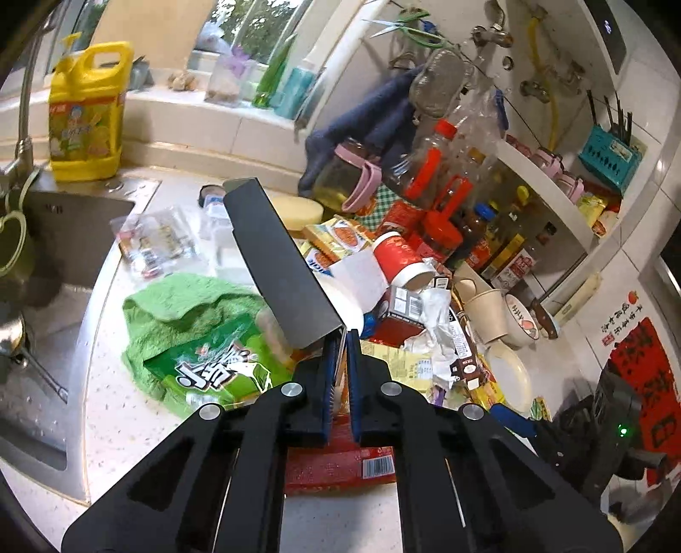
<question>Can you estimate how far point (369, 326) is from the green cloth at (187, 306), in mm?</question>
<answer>About 193 millimeters.</answer>
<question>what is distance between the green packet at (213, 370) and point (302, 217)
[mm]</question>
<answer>About 259 millimeters.</answer>
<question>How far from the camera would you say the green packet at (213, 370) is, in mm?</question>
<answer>About 175 millimeters.</answer>
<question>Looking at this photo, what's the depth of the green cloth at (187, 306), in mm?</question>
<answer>About 191 millimeters.</answer>
